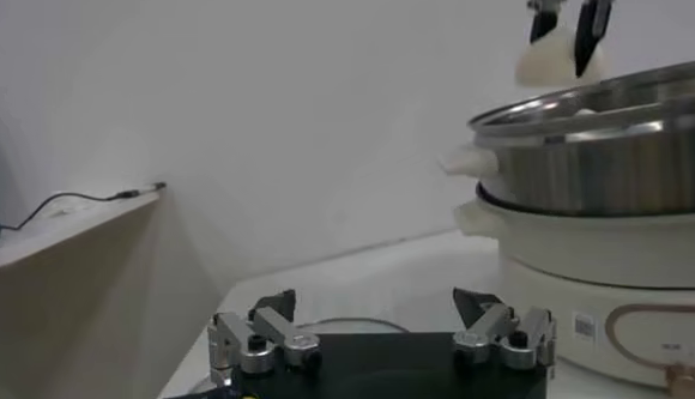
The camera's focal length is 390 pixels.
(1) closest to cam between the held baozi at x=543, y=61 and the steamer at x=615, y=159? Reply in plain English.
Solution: In the depth comparison of the held baozi at x=543, y=61 and the steamer at x=615, y=159, the closer one is the steamer.
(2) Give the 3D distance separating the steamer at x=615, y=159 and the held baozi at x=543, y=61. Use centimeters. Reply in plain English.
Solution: The steamer at x=615, y=159 and the held baozi at x=543, y=61 sit about 14.6 centimeters from each other.
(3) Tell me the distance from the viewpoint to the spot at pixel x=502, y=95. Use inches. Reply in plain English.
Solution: The spot at pixel x=502, y=95 has a depth from the camera of 27.1 inches.
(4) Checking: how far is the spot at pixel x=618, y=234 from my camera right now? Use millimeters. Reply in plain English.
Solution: In this image, the depth of the spot at pixel x=618, y=234 is roughly 267 millimeters.
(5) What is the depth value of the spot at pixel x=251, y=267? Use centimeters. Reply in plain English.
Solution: The estimated depth of the spot at pixel x=251, y=267 from the camera is 77.4 centimeters.
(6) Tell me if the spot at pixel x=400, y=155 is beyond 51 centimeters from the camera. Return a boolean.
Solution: True
